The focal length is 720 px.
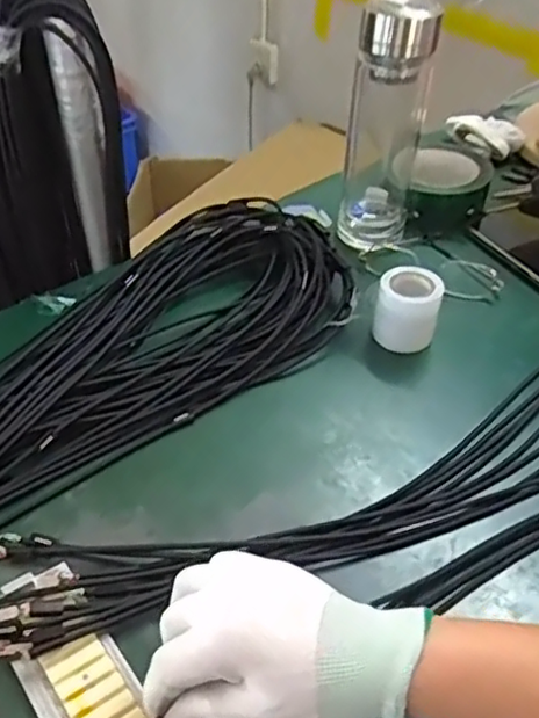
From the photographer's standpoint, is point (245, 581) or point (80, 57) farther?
point (80, 57)

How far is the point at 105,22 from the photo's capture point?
2.250 m

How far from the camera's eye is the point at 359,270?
67.9 centimetres

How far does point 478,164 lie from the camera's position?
2.393ft

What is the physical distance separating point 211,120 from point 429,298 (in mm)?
1595

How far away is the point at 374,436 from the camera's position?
53.8 centimetres

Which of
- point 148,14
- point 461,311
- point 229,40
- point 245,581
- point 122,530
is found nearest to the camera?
point 245,581

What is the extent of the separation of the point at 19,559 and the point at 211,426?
0.555ft

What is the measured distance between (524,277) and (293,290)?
20.8 cm

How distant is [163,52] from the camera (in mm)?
2046

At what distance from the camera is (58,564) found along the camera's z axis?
1.428 feet

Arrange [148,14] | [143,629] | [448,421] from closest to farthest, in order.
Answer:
[143,629] < [448,421] < [148,14]

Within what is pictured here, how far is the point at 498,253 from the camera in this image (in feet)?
2.237

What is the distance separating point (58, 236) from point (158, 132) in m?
1.693

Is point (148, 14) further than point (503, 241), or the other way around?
point (148, 14)

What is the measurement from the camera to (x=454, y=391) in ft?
1.877

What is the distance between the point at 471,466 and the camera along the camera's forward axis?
1.684 ft

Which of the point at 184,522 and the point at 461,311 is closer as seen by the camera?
the point at 184,522

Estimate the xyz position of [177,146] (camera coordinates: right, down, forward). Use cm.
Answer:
(-28.5, -64.0, 225.0)

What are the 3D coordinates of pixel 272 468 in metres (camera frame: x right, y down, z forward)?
(0.002, 0.080, 0.513)

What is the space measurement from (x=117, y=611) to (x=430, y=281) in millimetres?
346

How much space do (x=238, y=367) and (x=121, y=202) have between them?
206mm

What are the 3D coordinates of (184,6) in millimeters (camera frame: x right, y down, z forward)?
(-213, -855, 1842)
